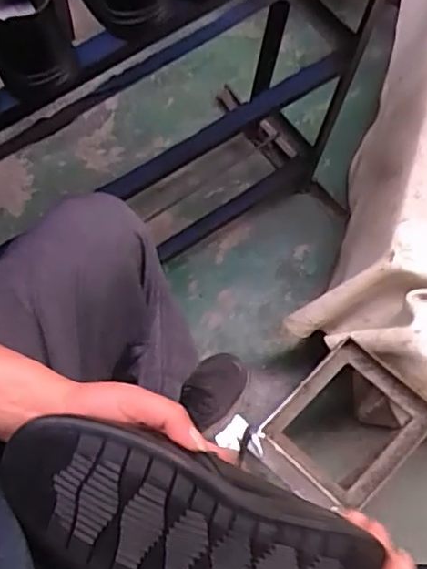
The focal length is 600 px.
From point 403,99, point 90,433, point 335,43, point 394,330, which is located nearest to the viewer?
point 90,433

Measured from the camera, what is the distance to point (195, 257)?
130.8 cm

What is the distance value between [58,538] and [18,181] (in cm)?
110.2

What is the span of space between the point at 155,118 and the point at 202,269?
0.39 metres

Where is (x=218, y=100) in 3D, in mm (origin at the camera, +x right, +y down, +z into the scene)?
(6, -425, 1460)

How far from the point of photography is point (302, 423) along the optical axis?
1.24 m

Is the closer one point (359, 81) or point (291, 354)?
point (291, 354)

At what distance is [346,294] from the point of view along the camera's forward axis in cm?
104.0

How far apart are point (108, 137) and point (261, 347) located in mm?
591

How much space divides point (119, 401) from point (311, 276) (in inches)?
38.58

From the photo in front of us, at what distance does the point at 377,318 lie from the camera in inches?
41.38

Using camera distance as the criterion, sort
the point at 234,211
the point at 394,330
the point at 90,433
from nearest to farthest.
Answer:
the point at 90,433, the point at 394,330, the point at 234,211

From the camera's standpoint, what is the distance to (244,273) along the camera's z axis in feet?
4.37

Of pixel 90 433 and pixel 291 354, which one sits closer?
pixel 90 433

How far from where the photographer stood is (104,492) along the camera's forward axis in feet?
1.21

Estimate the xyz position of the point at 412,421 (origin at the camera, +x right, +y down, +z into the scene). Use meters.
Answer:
(0.307, 0.216, 0.965)

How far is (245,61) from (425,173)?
64.2 cm

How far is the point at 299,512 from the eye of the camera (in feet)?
1.34

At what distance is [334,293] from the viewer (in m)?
1.04

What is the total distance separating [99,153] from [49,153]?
113 millimetres

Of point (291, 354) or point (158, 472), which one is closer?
point (158, 472)

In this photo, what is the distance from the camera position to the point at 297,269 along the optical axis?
1.35m

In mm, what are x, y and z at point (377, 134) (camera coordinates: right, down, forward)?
(323, -297, 1286)
